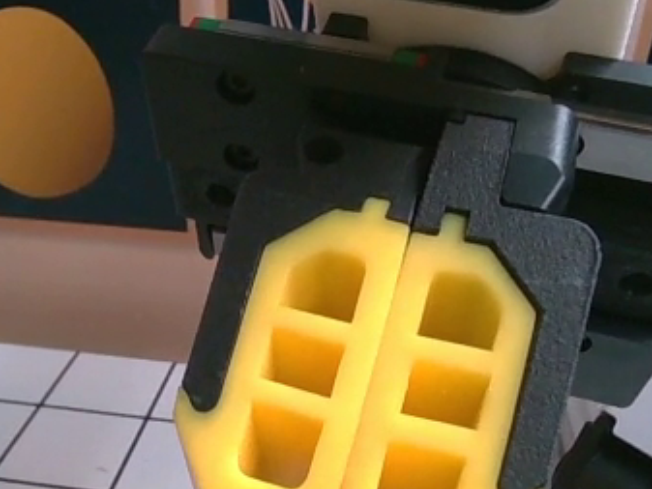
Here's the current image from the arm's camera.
(1) Let me know the depth of point (647,259). No need to be exact. Tell me briefly.
Solution: Estimated at 5 inches.
(2) From where the camera is, is point (639,470) the more distant one compared to point (289,103)?
Solution: yep
(3) How far off is point (548,321) from whoever took this picture? No need to be exact. Tell me briefly.
Solution: Around 4 inches.
